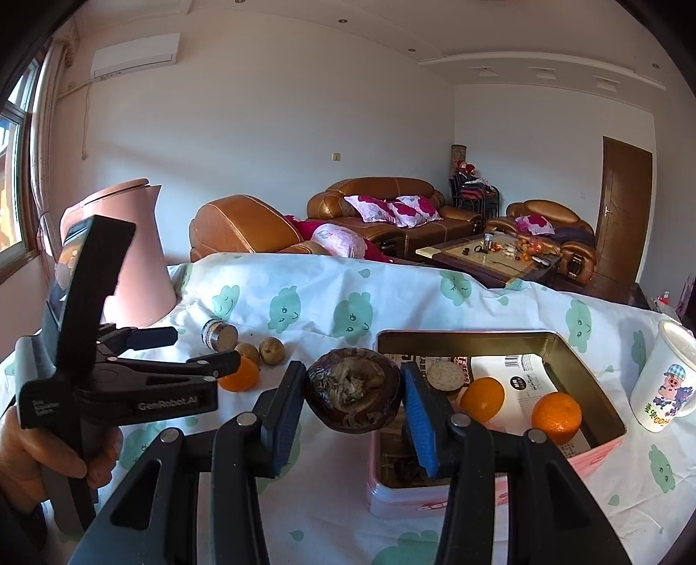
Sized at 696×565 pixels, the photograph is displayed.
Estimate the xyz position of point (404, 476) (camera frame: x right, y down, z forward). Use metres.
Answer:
(0.037, 0.121, 0.151)

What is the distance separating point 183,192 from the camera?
1790 mm

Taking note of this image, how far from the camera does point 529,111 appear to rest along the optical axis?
104.26 inches

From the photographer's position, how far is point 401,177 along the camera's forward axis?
3.304 metres

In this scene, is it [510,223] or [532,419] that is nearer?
[532,419]

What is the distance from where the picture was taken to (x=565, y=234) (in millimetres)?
2480

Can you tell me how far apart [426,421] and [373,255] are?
4.811 ft

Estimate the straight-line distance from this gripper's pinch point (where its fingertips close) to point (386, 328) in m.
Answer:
0.170

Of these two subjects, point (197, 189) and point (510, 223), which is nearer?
point (197, 189)

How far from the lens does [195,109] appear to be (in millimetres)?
1531

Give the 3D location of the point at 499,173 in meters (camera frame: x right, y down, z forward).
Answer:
(2.384, -2.024, 3.466)

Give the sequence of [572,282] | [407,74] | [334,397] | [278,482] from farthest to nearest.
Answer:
[407,74] → [572,282] → [278,482] → [334,397]

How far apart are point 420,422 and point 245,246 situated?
115.8 centimetres

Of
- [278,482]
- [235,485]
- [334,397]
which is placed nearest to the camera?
[235,485]

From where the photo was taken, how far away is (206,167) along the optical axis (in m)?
1.834

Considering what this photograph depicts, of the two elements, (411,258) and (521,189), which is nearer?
(411,258)

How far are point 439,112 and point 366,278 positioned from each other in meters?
4.505

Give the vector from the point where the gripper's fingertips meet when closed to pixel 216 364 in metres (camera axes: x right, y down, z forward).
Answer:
(-0.094, 0.008, 0.035)

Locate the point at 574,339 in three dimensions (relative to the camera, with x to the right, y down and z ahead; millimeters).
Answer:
(267, 48, 234)

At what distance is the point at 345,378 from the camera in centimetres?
10.3

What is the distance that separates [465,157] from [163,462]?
494.2cm

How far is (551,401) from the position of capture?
0.515 ft

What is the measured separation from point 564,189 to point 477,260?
2998 millimetres

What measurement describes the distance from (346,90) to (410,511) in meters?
3.337

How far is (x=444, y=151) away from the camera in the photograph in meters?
3.735

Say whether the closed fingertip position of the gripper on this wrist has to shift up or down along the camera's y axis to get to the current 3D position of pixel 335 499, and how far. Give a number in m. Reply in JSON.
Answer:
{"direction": "down", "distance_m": 0.093}

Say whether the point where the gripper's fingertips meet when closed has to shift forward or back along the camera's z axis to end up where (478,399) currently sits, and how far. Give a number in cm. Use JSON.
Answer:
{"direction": "forward", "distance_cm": 5.0}
